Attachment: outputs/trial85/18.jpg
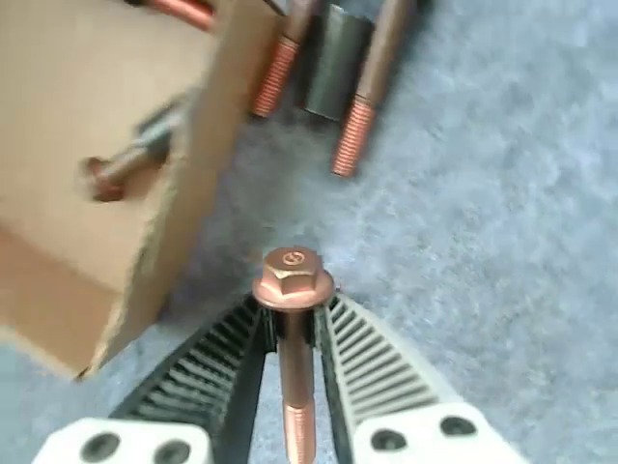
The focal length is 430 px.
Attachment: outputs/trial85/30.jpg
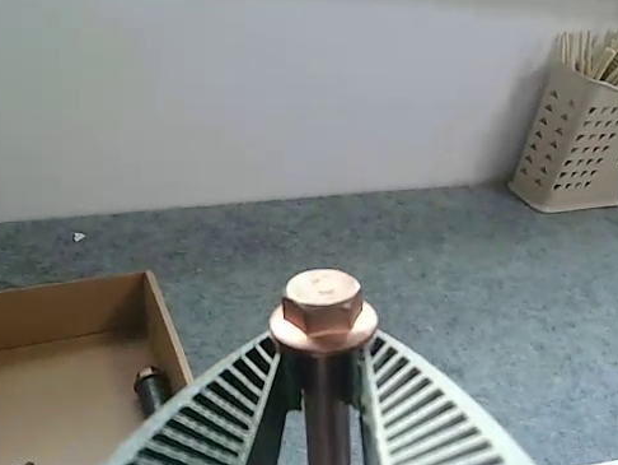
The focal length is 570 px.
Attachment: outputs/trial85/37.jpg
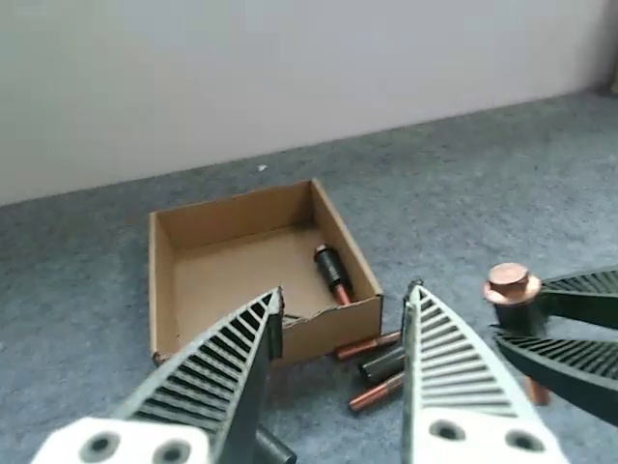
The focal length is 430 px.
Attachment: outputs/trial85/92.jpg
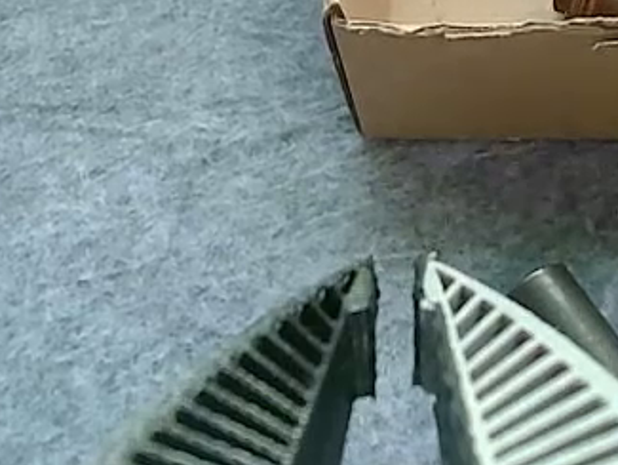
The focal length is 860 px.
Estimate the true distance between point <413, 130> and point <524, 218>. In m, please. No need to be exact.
approx. 0.04 m
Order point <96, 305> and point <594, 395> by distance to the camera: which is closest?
point <594, 395>
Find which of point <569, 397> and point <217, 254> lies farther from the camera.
point <217, 254>
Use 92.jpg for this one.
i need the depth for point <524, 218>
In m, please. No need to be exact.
approx. 0.20 m
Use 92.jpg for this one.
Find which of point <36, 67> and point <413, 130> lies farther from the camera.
point <36, 67>
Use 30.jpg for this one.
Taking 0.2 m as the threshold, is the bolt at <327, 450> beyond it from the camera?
no
